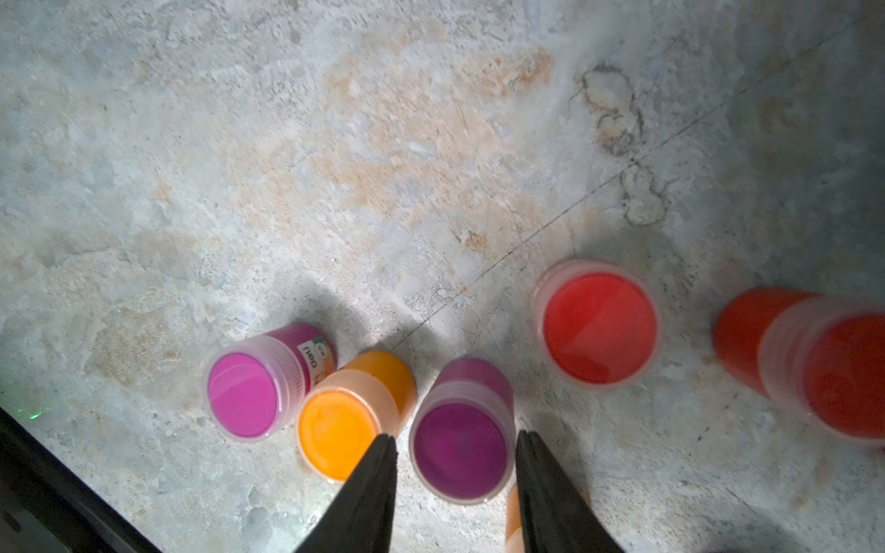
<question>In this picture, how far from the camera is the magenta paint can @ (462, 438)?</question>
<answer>0.092 metres</answer>
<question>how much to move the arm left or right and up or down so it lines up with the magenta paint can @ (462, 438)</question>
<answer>right by 0.003 metres / up by 0.006 metres</answer>
